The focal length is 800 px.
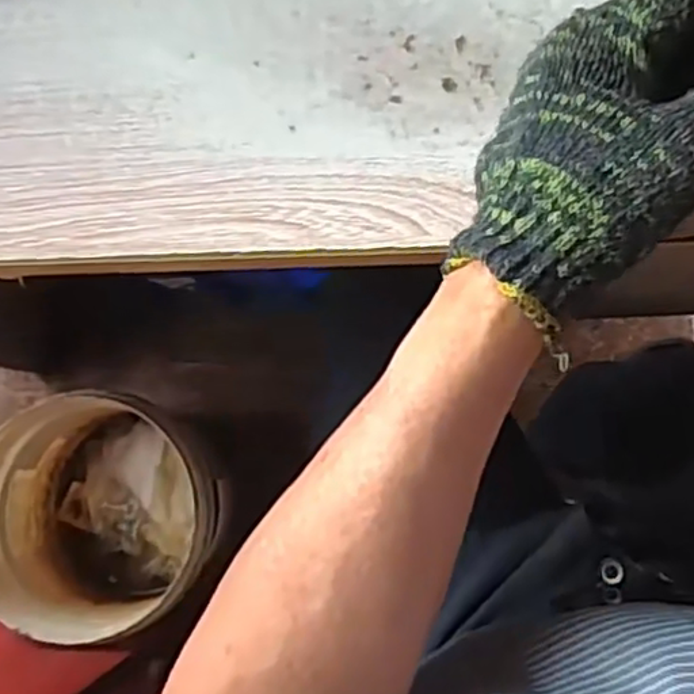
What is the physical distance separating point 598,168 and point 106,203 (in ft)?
0.73

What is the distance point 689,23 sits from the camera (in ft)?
0.90

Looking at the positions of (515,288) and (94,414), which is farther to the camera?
(94,414)

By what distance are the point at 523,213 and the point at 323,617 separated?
16.8 cm

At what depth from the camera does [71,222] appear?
372 millimetres

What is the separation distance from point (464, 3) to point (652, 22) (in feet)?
0.39

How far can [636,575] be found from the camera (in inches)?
16.97

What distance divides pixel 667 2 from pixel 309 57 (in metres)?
0.16

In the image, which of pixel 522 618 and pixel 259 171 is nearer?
pixel 259 171

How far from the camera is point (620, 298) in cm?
67.5

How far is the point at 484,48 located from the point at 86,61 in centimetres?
18.6

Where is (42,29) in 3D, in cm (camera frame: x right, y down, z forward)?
(-14.3, -15.2, 38.2)

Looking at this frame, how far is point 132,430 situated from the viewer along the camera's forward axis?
3.543 ft

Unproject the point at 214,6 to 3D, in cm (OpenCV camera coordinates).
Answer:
(-6.1, -16.2, 37.6)

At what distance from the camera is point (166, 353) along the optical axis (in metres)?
1.09

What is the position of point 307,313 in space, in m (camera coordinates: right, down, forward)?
(-0.052, -0.050, 1.116)

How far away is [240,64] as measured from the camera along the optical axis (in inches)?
14.64

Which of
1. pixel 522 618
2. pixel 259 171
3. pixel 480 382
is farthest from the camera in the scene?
pixel 522 618

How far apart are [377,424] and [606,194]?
0.12 meters

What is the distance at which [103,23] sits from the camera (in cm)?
37.8

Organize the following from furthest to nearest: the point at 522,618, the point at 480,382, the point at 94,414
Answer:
the point at 94,414 → the point at 522,618 → the point at 480,382

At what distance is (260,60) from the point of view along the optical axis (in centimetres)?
37.2

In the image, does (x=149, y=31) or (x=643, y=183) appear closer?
(x=643, y=183)
